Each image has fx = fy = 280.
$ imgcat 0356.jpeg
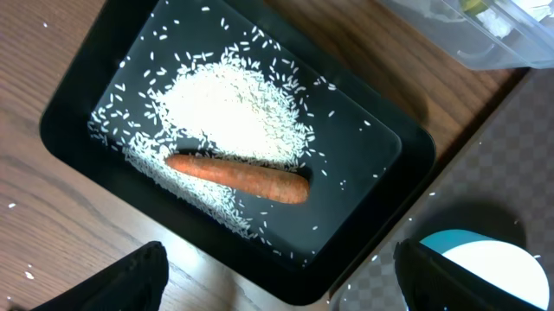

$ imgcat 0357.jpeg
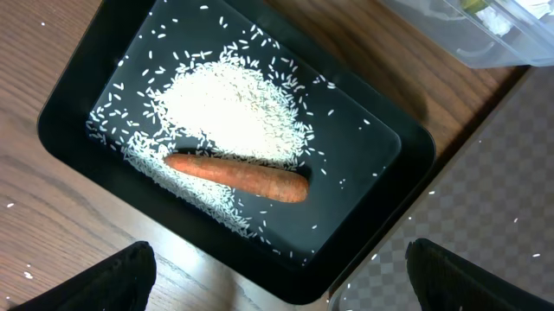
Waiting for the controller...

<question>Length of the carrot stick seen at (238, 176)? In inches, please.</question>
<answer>5.1</answer>
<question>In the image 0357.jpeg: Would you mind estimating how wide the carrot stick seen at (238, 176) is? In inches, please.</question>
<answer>0.9</answer>
